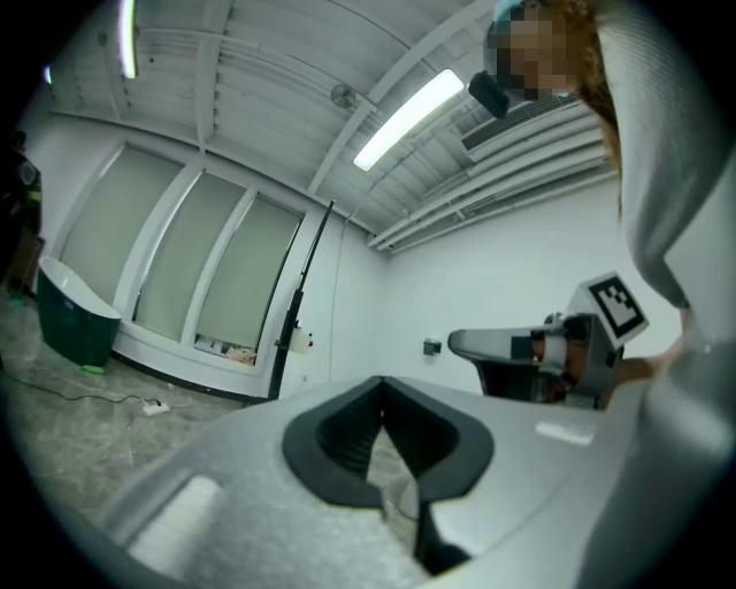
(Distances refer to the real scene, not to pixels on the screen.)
The spot at (403, 193) and the spot at (384, 330) are 1.8 m apart.
Between the spot at (252, 159) and the spot at (350, 299), the distance is 2.2 m.
The camera is separated from the spot at (384, 330) by 2.3 m.
From where the picture was taken, the spot at (350, 299) is about 2.4 m away.
For the spot at (376, 366) versus the spot at (505, 154), closer to the camera is the spot at (505, 154).
The photo places the spot at (393, 295) at a depth of 2.5 m.
